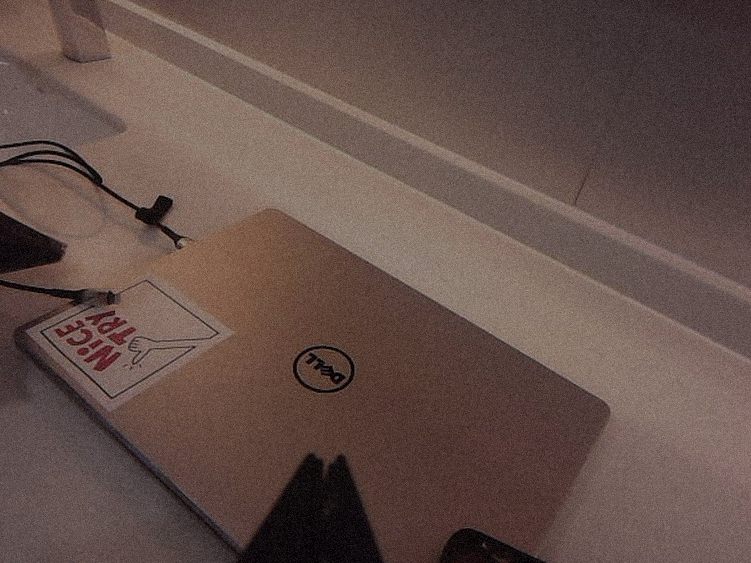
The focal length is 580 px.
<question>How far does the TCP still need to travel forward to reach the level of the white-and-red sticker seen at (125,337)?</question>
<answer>22.5 centimeters</answer>
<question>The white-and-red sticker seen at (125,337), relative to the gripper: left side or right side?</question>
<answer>left</answer>
